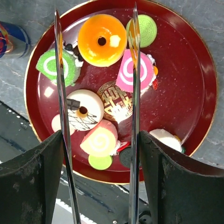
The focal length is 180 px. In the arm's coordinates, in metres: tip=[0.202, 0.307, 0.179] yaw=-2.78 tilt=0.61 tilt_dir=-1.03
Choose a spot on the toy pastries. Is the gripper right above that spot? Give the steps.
Toy pastries: pixel (83, 109)
Where the gripper would land: (112, 95)
Gap right in the image ~ -0.048 m
Gap up in the image ~ -0.023 m
Image right, in the arm's axes = (cos(yaw), sin(yaw)) = (cos(-2.78), sin(-2.78)) = (-0.935, -0.354)
Image up, in the arm's axes = (-sin(yaw), cos(yaw)) = (0.354, -0.935)
Move = gap right * image right + gap up * image up = -0.048 * (-0.935, -0.354) + (-0.023) * (0.354, -0.935) = (0.037, 0.038) m
Target = tip + move = (0.202, 0.307) + (0.037, 0.038) = (0.239, 0.345) m
Length of the move = sqrt(0.037**2 + 0.038**2) = 0.053 m
Lined up (within 0.02 m)? 0.053 >= 0.02, so no
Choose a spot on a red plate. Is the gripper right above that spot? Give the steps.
Red plate: pixel (188, 93)
Where the gripper would land: (112, 95)
Gap right in the image ~ 0.122 m
Gap up in the image ~ 0.005 m
Image right, in the arm's axes = (cos(yaw), sin(yaw)) = (cos(-2.78), sin(-2.78)) = (-0.935, -0.354)
Image up, in the arm's axes = (-sin(yaw), cos(yaw)) = (0.354, -0.935)
Move = gap right * image right + gap up * image up = 0.122 * (-0.935, -0.354) + 0.005 * (0.354, -0.935) = (-0.112, -0.048) m
Target = tip + move = (0.202, 0.307) + (-0.112, -0.048) = (0.090, 0.259) m
Length of the move = sqrt((-0.112)**2 + (-0.048)**2) = 0.122 m
Lined up (within 0.02 m)? 0.122 >= 0.02, so no
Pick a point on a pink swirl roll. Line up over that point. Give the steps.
Pink swirl roll: pixel (144, 74)
Where the gripper would land: (112, 95)
Gap right in the image ~ 0.046 m
Gap up in the image ~ 0.037 m
Image right, in the arm's axes = (cos(yaw), sin(yaw)) = (cos(-2.78), sin(-2.78)) = (-0.935, -0.354)
Image up, in the arm's axes = (-sin(yaw), cos(yaw)) = (0.354, -0.935)
Move = gap right * image right + gap up * image up = 0.046 * (-0.935, -0.354) + 0.037 * (0.354, -0.935) = (-0.030, -0.051) m
Target = tip + move = (0.202, 0.307) + (-0.030, -0.051) = (0.172, 0.256) m
Length of the move = sqrt((-0.030)**2 + (-0.051)**2) = 0.059 m
Already lined up (within 0.02 m)? 0.059 >= 0.02, so no
